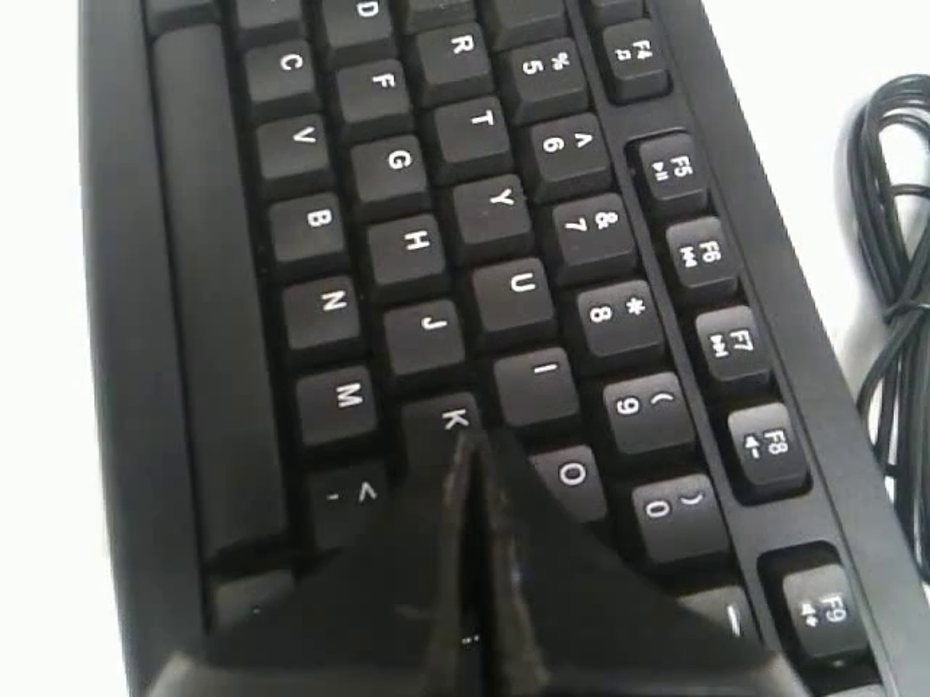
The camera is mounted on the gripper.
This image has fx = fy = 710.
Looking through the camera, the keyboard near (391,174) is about 14.8 cm away.
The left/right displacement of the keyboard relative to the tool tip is 1.6 cm left.
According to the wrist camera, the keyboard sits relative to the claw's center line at 5.0 cm up.
